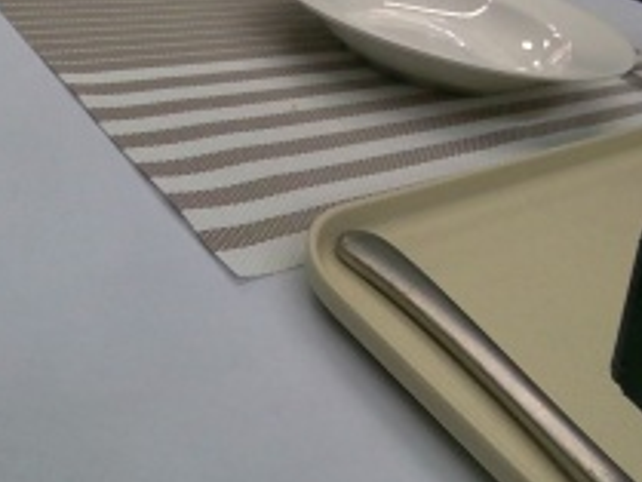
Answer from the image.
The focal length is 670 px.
The depth at the spot at pixel 277,133 is twenty-nine centimetres.
The camera sees the spot at pixel 262,133 at a depth of twenty-nine centimetres.
From the viewpoint of this photo, the spot at pixel 127,274 is twenty centimetres away.
The spot at pixel 446,348 sits twenty centimetres from the camera.
